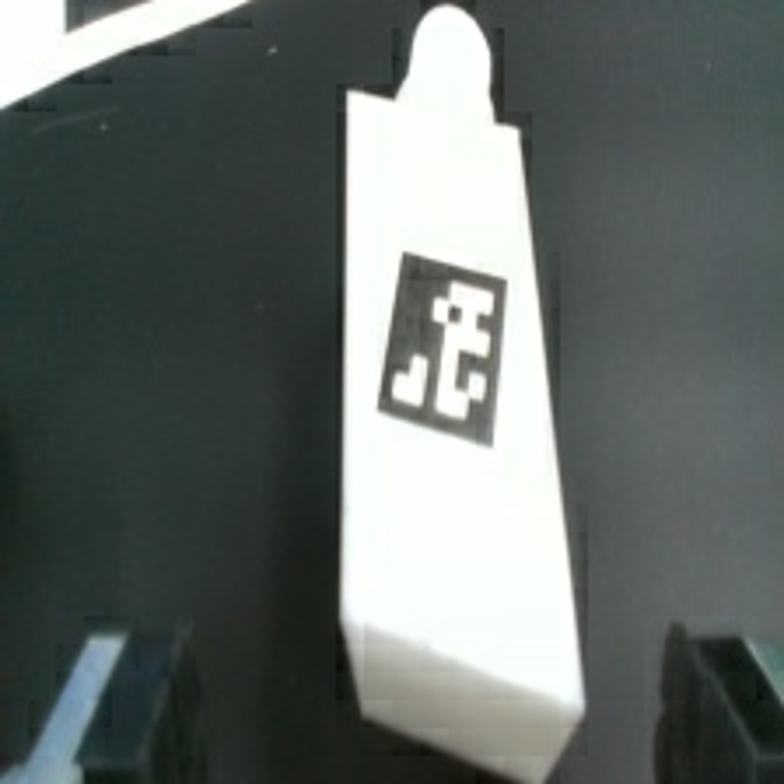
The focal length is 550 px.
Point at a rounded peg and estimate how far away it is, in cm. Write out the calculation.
Pixel: (446, 54)
Edge pixels: (411, 50), (493, 69)
Span in pixels = sqrt((493 - 411)^2 + (69 - 50)^2) = 84 px
True span ≈ 2.0 cm
Depth = focal length * true span / span in pixels = 550 * 2.0 / 84 = 13.1 cm
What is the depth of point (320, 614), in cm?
11.6
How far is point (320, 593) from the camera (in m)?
0.117
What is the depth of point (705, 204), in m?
0.145
